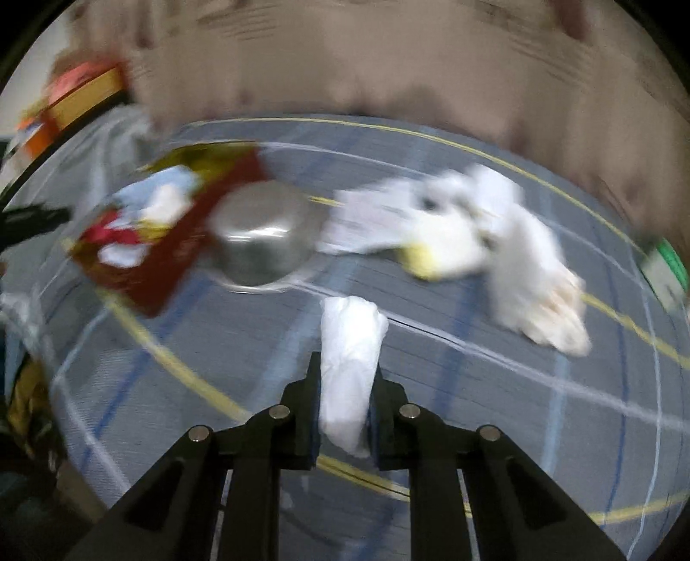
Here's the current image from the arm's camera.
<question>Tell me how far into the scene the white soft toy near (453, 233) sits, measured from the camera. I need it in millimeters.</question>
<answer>215 mm</answer>
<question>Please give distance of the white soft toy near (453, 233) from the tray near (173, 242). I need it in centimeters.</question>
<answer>24.8 cm</answer>
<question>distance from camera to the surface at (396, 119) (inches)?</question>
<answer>15.5 in</answer>
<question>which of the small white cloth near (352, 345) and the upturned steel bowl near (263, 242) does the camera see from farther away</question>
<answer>The upturned steel bowl</answer>
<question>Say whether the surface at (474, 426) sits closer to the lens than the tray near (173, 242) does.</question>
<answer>Yes</answer>
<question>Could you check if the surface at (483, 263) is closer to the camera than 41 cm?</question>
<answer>Yes</answer>
